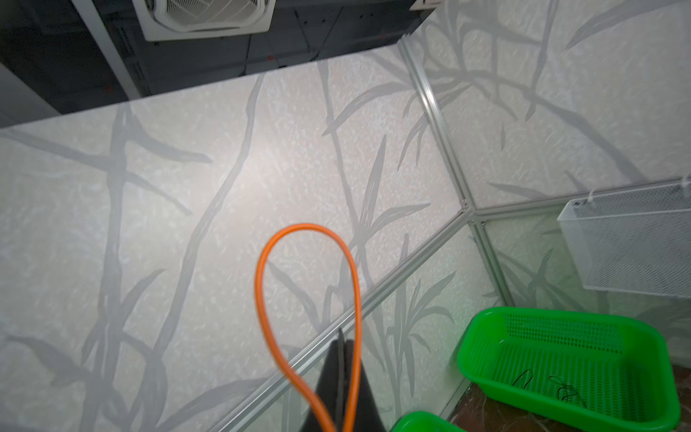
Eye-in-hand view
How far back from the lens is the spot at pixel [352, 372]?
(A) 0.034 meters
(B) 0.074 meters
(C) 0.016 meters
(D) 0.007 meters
B
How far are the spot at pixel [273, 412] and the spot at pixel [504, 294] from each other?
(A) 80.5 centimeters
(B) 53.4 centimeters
A
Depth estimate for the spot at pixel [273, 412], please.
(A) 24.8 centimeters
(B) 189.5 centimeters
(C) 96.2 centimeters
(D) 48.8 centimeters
D
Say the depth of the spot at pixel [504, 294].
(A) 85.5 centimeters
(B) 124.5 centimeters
A
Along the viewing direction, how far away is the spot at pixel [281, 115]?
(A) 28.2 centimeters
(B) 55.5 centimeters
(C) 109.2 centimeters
B
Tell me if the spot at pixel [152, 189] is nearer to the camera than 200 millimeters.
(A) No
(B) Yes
A
